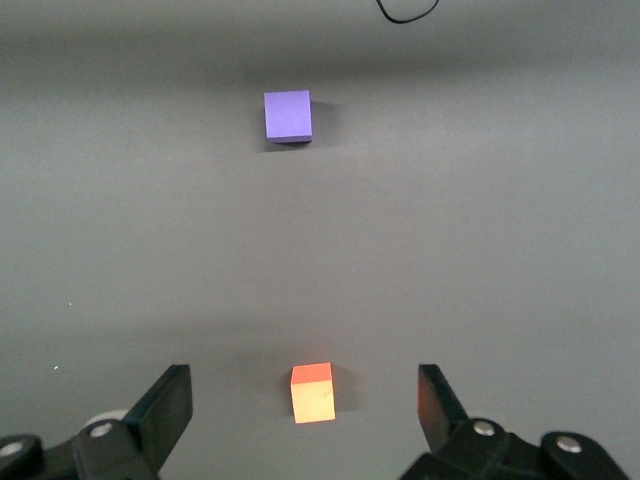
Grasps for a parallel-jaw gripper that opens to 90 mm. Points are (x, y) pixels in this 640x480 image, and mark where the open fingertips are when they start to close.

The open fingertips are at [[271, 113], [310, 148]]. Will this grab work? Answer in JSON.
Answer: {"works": false, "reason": "finger_hits_object"}

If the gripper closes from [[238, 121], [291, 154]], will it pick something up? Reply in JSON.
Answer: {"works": false, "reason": "slips"}

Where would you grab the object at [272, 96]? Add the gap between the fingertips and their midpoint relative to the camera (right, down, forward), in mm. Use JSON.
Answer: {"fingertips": [[261, 120], [318, 118]], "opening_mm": 83, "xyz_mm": [-48, -177, 559]}

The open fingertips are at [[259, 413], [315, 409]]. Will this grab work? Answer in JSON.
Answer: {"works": false, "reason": "finger_hits_object"}

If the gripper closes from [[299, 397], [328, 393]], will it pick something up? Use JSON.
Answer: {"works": false, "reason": "too_narrow"}

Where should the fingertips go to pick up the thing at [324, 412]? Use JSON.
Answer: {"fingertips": [[287, 393], [339, 388]]}

